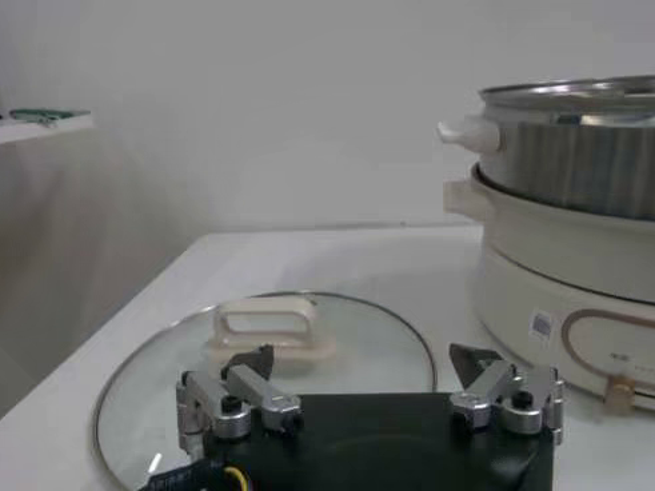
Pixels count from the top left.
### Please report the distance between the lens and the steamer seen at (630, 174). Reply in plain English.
Maybe 256 mm.

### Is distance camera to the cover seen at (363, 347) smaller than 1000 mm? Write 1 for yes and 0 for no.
1

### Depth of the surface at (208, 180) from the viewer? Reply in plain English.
Somewhere near 738 mm.

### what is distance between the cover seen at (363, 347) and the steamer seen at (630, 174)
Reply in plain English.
It's about 259 mm.

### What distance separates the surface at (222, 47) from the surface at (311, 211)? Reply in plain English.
Looks like 283 mm.

